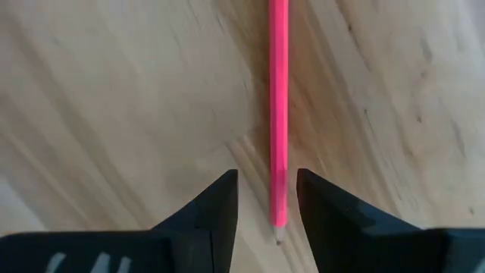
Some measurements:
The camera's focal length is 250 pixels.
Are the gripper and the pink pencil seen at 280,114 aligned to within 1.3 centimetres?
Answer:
no
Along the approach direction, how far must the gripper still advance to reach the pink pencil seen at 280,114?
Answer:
That'd be 1.0 centimetres.
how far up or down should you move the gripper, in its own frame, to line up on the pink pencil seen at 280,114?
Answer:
Go 2.7 centimetres up.
